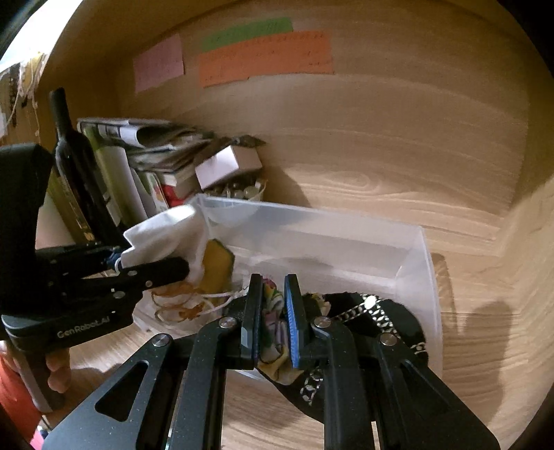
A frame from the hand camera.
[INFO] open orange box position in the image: no open orange box in this image
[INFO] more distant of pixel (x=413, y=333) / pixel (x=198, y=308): pixel (x=198, y=308)
